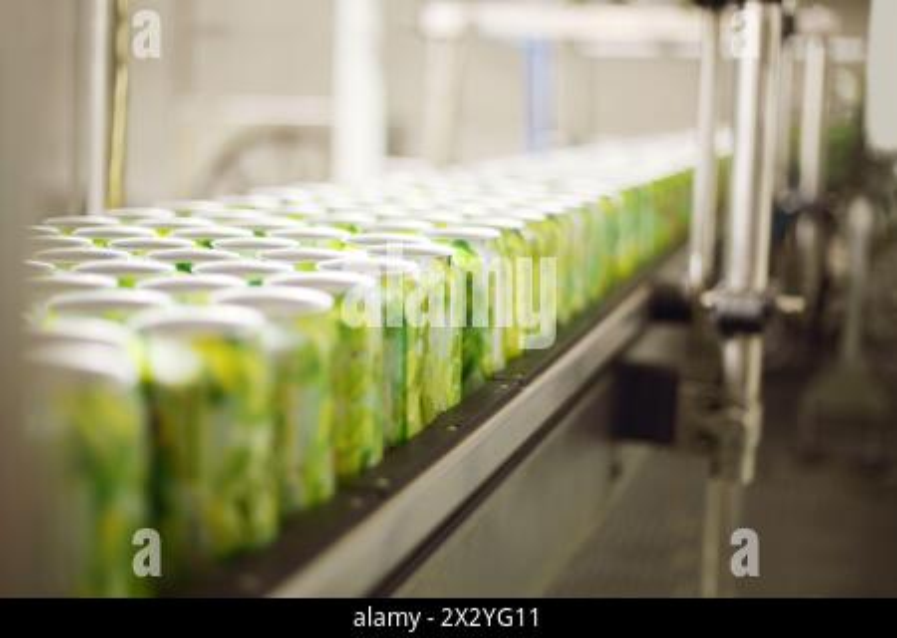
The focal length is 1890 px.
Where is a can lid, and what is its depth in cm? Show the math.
Position in the image: (198, 321)
Endpoints: (128, 323), (264, 319)
Apparent span = sqrt((264 - 128)^2 + (323 - 319)^2) = 136 px
Real span ≈ 6.4 cm
Depth = focal length * real span / apparent span = 1890 * 6.4 / 136 = 88.9 cm
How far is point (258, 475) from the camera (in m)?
0.872
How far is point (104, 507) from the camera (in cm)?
81.4
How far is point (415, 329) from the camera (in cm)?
103.7
